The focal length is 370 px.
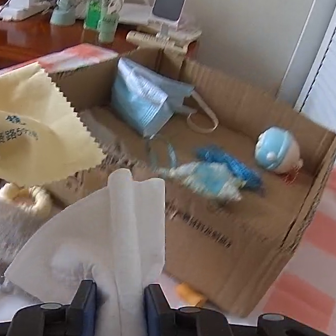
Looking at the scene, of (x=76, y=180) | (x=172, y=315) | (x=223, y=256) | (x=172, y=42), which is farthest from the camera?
(x=172, y=42)

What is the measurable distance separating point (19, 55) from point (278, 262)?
655mm

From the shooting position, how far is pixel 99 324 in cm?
12.5

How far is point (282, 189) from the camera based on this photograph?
1.277ft

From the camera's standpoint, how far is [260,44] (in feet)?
3.397

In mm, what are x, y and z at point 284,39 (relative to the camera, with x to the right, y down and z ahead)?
(340, -372, 1015)

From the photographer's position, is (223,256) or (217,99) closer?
(223,256)

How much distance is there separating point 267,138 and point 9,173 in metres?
0.295

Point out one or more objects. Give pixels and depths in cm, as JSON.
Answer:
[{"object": "white tissue", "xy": [103, 231], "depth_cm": 14.7}, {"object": "open cardboard box", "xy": [301, 222], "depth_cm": 25.0}]

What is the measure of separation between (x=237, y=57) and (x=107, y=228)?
101.8cm

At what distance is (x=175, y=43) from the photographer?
824 mm

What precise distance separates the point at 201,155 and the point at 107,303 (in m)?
0.276

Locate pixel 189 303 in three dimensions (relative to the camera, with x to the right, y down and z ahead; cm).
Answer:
(1.7, 9.6, 25.7)

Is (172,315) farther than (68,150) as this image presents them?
No

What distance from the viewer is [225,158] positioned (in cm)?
39.2

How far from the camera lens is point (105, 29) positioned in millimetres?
791

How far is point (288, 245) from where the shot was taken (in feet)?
0.741

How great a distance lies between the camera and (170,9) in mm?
792
